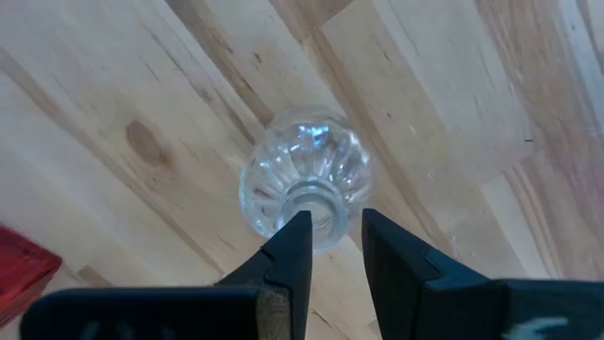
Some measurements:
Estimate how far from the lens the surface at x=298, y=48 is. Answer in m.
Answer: ~0.169 metres
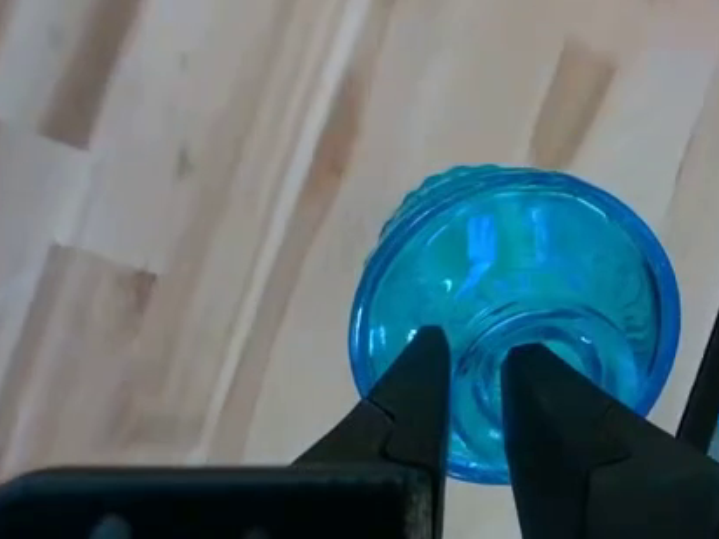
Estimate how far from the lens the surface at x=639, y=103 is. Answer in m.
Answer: ~0.271 metres
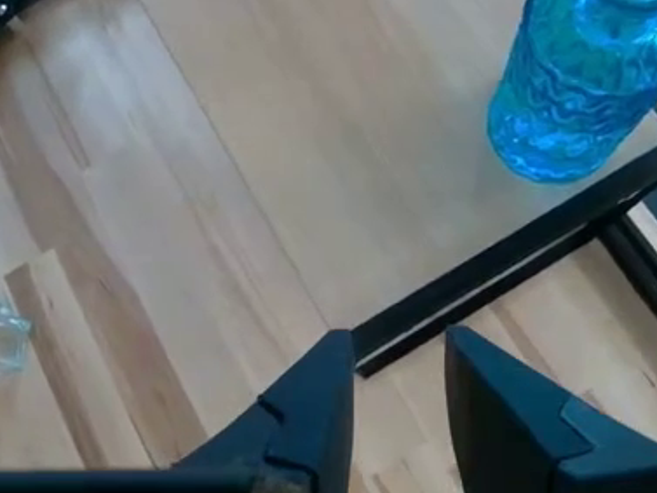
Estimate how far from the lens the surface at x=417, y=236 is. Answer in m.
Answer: ~0.278 metres
